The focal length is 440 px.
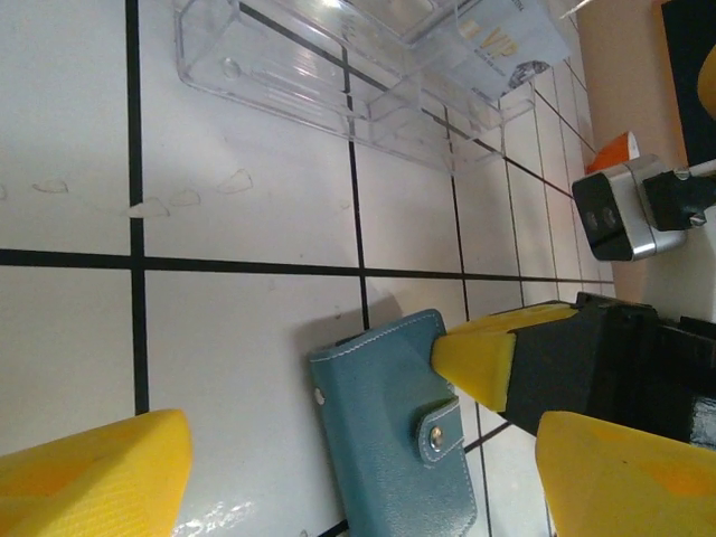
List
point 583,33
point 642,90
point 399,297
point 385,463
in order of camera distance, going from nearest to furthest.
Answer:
point 385,463
point 399,297
point 642,90
point 583,33

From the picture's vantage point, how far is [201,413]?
0.132 m

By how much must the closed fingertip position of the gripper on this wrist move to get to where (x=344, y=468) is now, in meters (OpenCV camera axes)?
(-0.006, 0.037, 0.066)

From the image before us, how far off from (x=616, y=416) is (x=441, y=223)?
0.135 meters

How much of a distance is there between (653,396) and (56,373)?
0.633 ft

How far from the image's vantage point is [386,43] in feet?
0.783

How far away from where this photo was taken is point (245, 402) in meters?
0.144

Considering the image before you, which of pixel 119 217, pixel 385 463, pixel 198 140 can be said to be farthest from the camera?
pixel 385 463

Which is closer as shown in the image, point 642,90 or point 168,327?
point 168,327

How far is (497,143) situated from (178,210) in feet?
0.940

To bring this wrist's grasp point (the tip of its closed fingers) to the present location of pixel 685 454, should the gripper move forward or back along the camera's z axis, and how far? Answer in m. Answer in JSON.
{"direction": "back", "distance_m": 0.022}

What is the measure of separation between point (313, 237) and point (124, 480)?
0.121 metres

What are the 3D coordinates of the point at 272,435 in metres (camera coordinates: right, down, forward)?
(-0.029, 0.056, 0.151)

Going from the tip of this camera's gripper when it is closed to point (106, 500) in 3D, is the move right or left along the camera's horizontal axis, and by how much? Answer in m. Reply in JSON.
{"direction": "left", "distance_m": 0.038}

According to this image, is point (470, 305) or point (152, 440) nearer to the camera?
point (152, 440)

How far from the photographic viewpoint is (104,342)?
114mm

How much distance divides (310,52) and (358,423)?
0.155 meters

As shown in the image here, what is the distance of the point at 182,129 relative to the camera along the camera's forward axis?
5.50 inches

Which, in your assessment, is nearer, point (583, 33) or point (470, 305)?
point (470, 305)

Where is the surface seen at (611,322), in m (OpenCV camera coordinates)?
(0.099, 0.020, 0.170)

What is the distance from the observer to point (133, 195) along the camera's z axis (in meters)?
0.125

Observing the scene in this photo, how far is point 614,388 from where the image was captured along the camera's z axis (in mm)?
171

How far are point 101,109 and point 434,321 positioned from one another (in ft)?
0.493

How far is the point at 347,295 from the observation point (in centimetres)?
19.0

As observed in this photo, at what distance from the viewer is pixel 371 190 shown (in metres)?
0.214

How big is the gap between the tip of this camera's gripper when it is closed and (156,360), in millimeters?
66

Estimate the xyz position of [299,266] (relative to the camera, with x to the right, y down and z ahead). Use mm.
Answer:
(-22, -2, 171)
